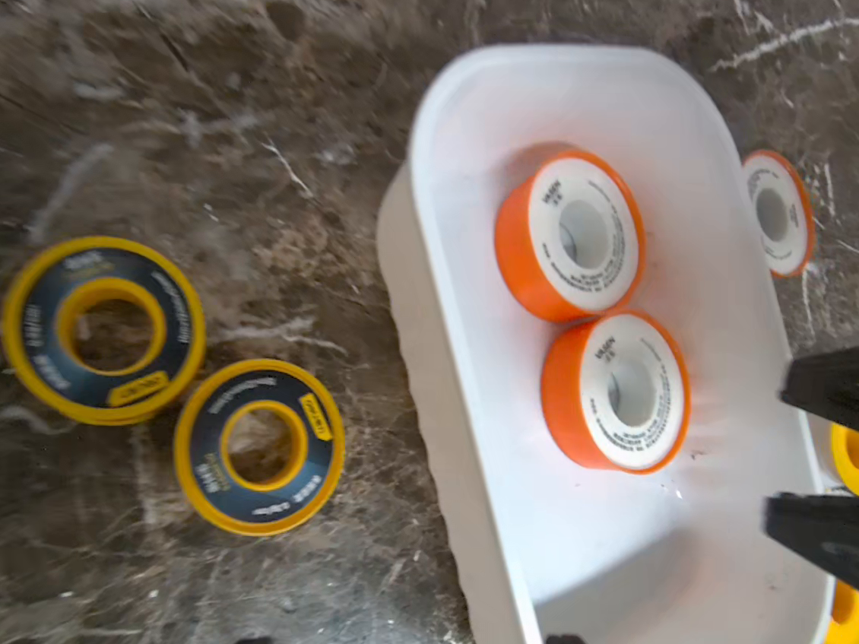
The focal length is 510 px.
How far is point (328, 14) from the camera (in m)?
0.222
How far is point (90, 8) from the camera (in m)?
0.183
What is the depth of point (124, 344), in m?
0.177
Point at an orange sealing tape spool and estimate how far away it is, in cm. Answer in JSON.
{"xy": [572, 227], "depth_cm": 23.8}
